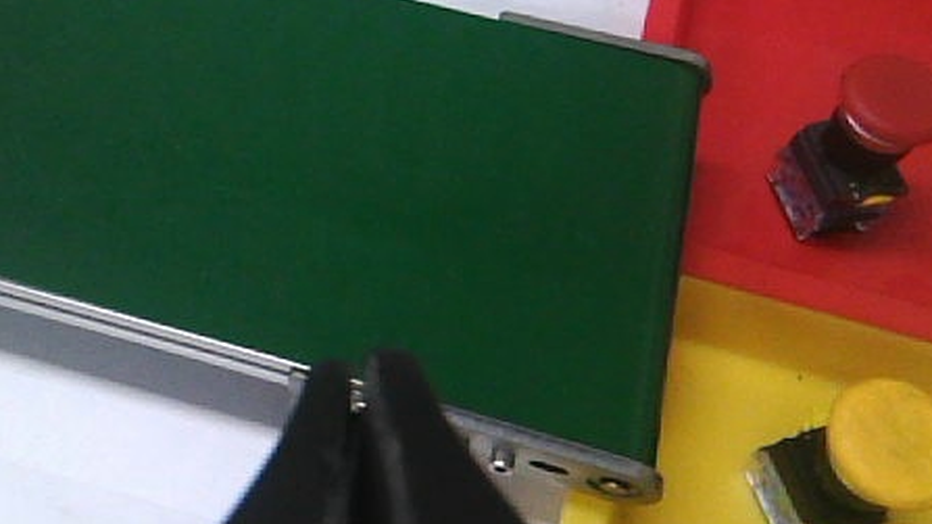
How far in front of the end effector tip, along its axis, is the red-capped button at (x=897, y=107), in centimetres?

24.4

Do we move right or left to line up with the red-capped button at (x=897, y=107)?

right

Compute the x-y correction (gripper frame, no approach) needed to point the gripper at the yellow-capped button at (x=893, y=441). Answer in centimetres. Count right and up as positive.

15.0, -11.0

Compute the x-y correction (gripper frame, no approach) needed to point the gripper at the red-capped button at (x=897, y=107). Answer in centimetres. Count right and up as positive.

18.2, -3.8

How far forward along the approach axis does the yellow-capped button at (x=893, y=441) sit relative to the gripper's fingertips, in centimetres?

15.3

